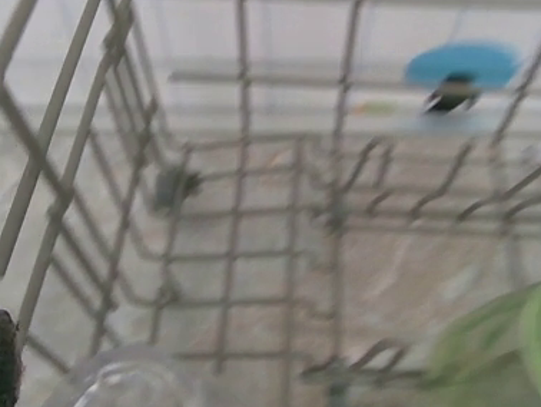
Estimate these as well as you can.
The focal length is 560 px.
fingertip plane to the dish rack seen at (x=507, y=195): 0.277 metres
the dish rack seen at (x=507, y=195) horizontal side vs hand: right
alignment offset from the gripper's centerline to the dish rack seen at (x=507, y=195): right: 0.164 metres, then down: 0.146 metres
